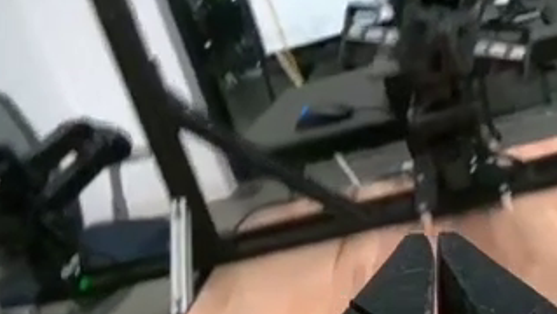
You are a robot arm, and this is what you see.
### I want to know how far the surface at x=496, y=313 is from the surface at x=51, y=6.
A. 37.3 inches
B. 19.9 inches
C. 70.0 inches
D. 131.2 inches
D

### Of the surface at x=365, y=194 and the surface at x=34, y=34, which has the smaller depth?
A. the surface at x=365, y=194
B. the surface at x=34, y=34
A

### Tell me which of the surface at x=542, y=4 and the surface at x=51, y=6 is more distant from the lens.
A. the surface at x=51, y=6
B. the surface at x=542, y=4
A

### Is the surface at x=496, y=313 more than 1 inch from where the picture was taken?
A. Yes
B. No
A

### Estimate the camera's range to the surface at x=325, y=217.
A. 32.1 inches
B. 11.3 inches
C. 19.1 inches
A

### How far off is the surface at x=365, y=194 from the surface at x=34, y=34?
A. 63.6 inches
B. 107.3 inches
B

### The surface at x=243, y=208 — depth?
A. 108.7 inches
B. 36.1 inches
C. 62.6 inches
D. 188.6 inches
B

